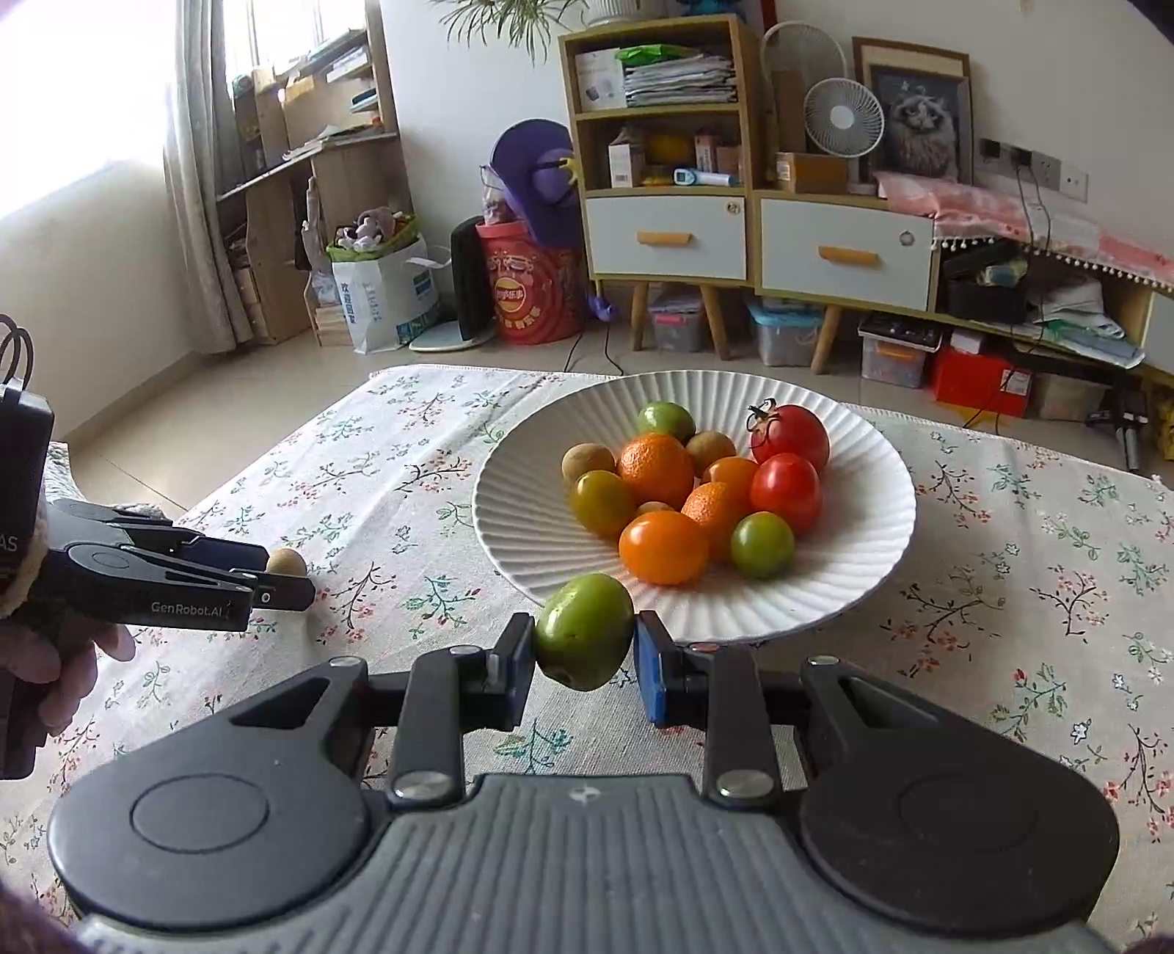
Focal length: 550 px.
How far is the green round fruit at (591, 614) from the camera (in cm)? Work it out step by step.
True span ≈ 2.9 cm
Endpoints: (558, 682), (610, 577)
Span in the image = √((610 − 558)² + (682 − 577)²) = 117 px
Distance from the camera = focal length × true span ÷ span in the image = 550 × 2.9 ÷ 117 = 13.6 cm
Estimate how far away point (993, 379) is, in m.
0.882
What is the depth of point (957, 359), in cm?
90.6
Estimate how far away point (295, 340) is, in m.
1.893
